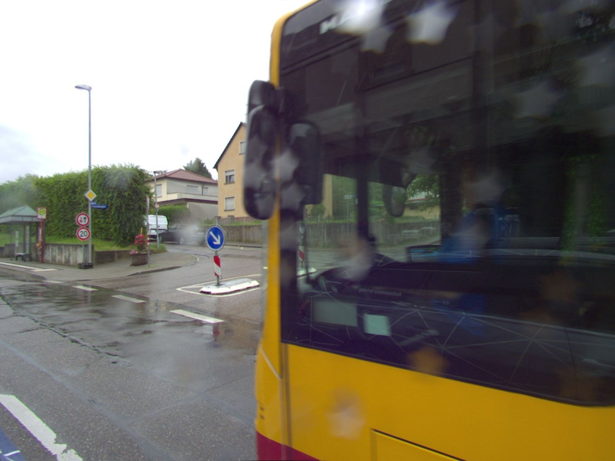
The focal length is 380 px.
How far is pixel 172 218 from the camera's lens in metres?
40.9

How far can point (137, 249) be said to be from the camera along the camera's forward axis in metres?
19.1

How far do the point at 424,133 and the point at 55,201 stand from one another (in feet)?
84.3

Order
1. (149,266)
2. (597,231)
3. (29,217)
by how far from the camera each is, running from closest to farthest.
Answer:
1. (597,231)
2. (149,266)
3. (29,217)

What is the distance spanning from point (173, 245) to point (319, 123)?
83.7 ft

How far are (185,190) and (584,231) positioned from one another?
166 feet

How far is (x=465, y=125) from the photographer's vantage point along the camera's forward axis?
5.88m

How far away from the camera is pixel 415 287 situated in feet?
30.9

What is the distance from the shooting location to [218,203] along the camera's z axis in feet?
132

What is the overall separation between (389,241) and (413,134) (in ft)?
55.1

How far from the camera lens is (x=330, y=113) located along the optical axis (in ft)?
5.98

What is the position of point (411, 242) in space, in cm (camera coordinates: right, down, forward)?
(622, 72, 2349)

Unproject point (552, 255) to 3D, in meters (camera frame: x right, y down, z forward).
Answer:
(0.91, 0.09, 1.48)

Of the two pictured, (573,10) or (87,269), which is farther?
(87,269)

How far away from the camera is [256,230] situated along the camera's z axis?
25447 mm

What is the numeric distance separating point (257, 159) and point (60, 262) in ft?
68.9

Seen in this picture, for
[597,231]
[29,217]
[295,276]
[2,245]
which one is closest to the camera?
[597,231]

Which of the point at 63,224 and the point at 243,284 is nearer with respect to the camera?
the point at 243,284

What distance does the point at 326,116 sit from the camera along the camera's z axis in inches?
71.2

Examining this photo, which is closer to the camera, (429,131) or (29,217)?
(429,131)

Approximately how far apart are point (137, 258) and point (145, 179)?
246 inches

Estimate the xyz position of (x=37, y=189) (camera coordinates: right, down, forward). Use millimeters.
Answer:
(-19145, -2844, 26107)

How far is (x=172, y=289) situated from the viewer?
10450 millimetres
